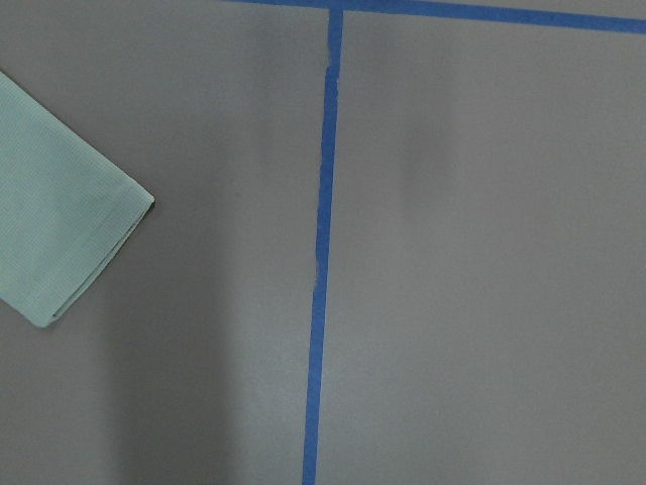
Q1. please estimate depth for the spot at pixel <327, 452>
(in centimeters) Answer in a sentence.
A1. From where the picture was taken, the spot at pixel <327, 452> is about 35.5 cm away.

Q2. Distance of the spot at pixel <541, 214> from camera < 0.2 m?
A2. No

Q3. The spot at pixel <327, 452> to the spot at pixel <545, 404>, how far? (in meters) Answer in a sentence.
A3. The distance separating the spot at pixel <327, 452> and the spot at pixel <545, 404> is roughly 0.173 m.

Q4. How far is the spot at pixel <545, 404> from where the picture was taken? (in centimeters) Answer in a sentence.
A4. In camera coordinates, the spot at pixel <545, 404> has a depth of 36.1 cm.

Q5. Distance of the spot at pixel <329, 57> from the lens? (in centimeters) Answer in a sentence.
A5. Seen from the camera, the spot at pixel <329, 57> lies at a depth of 33.0 cm.

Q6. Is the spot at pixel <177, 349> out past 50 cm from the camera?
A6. No

